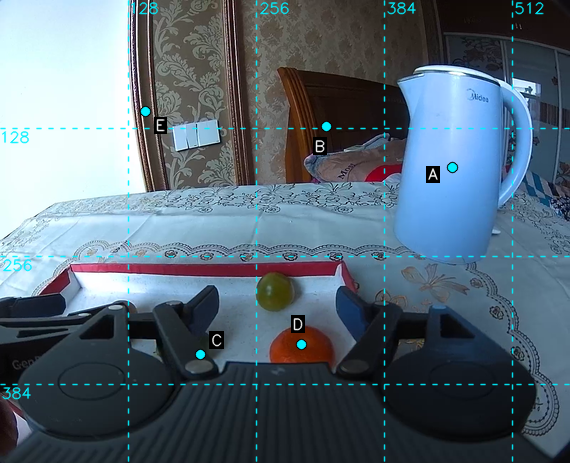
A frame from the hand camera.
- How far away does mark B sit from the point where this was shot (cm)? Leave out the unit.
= 117.5
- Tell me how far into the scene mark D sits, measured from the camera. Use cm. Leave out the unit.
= 16.0
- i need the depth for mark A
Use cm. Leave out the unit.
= 24.9
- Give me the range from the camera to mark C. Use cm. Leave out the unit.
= 6.1
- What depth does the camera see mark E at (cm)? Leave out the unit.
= 74.5
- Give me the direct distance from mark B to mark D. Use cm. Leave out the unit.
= 117.0
